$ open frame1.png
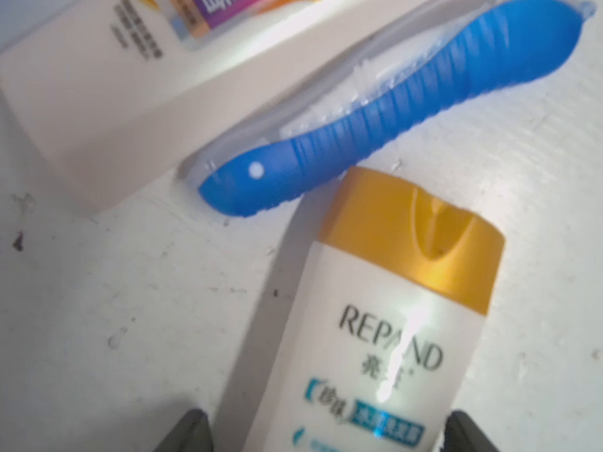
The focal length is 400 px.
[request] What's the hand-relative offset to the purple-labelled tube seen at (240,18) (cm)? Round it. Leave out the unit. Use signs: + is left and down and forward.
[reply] (1, -8, 2)
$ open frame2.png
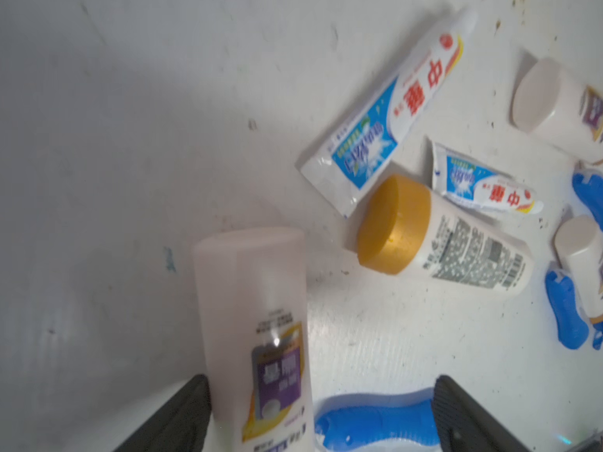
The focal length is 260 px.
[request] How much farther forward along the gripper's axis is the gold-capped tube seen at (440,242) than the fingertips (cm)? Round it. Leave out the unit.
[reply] 5
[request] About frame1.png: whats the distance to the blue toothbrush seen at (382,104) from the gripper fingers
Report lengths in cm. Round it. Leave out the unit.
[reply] 7
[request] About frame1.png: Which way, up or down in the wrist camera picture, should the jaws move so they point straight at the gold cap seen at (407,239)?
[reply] up
